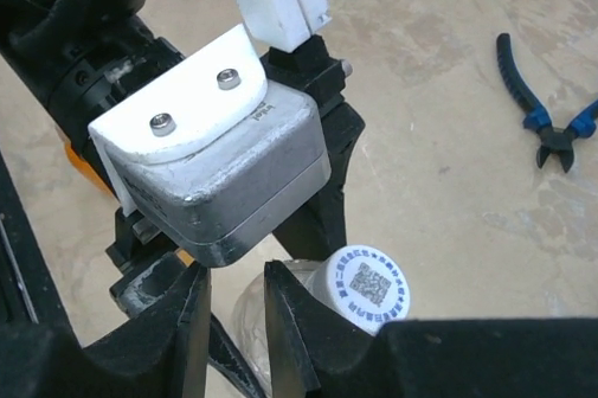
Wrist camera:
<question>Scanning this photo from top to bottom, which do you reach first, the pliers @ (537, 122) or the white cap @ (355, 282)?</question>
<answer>the pliers</answer>
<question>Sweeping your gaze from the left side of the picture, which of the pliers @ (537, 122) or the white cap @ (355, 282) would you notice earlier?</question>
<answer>the white cap</answer>
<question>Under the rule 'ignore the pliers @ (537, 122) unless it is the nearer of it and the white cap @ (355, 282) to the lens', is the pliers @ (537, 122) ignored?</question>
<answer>yes</answer>
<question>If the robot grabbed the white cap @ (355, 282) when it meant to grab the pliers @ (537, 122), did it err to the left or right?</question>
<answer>left</answer>
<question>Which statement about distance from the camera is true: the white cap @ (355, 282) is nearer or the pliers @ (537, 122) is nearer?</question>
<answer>the white cap is nearer</answer>
